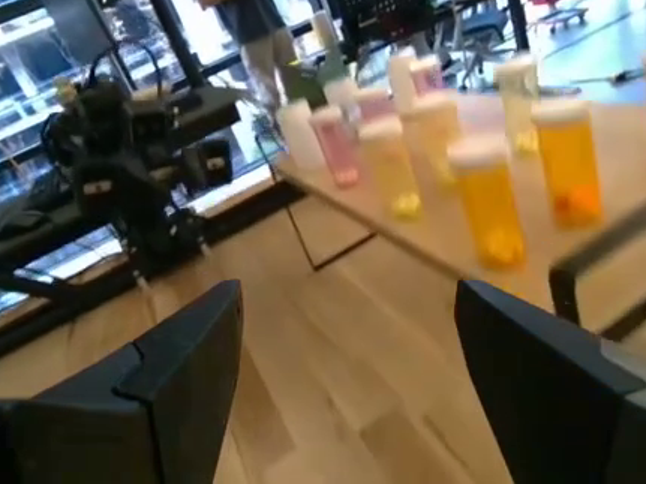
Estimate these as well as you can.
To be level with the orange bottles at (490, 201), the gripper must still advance 11.0 cm.
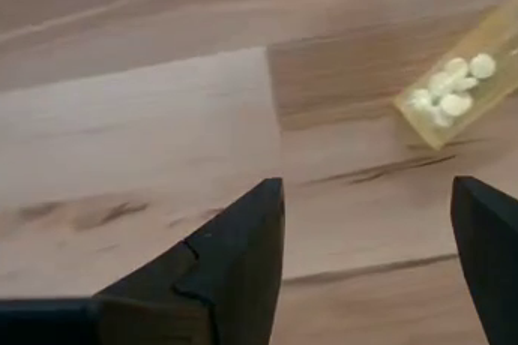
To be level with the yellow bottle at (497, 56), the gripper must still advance 6.9 cm.
